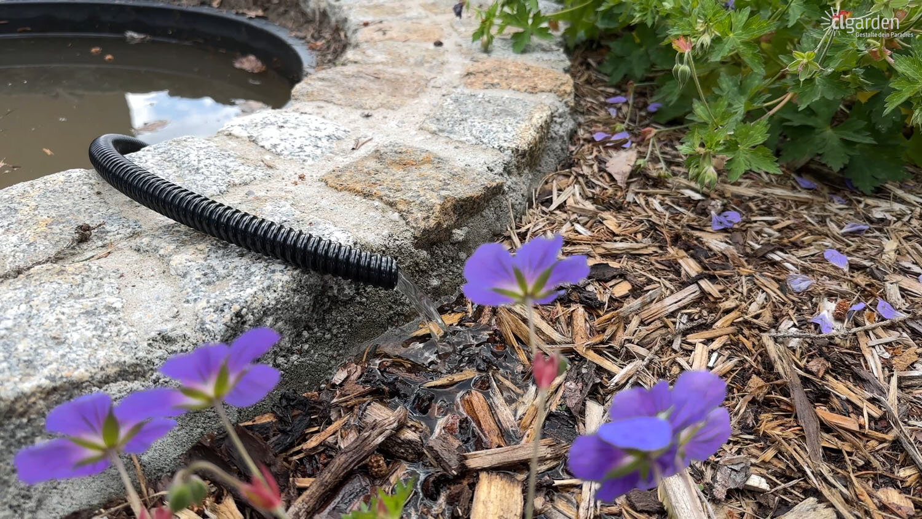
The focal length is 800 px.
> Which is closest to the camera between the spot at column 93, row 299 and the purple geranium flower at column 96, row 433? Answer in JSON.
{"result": "purple geranium flower at column 96, row 433"}
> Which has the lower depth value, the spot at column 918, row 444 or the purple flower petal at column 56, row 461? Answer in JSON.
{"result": "purple flower petal at column 56, row 461"}
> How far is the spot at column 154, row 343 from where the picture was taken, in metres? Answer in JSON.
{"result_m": 0.274}
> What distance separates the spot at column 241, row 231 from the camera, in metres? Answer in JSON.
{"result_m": 0.301}
